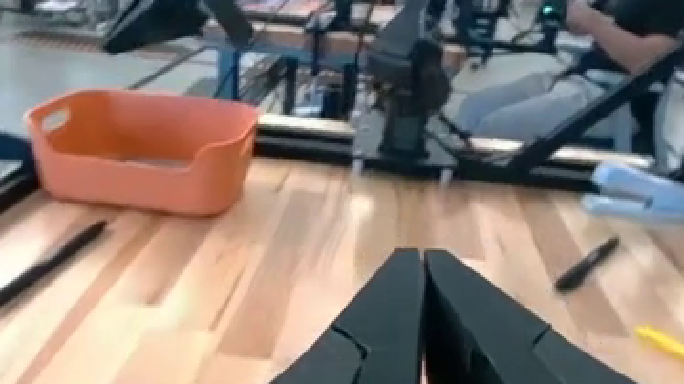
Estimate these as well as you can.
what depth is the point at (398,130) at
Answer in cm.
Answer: 75 centimetres.
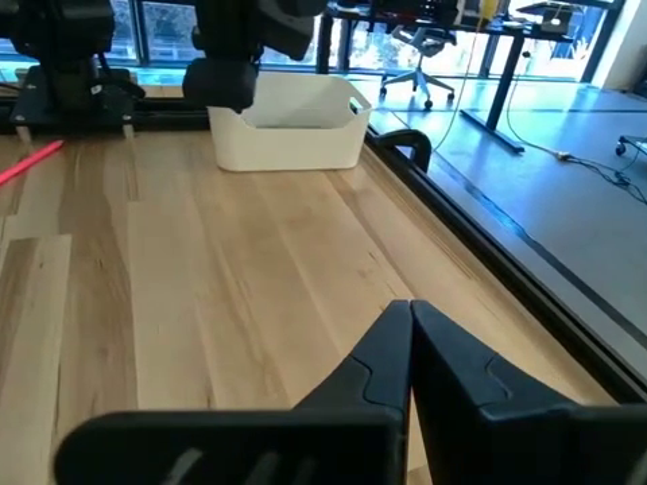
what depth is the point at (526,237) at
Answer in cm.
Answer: 209 centimetres.
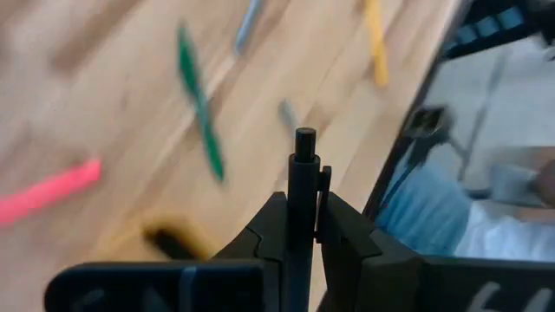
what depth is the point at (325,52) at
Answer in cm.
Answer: 33 centimetres.
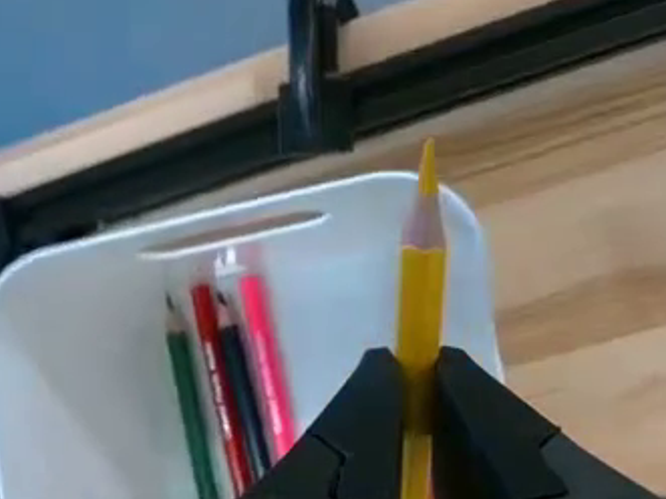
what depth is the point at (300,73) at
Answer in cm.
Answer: 24 centimetres.
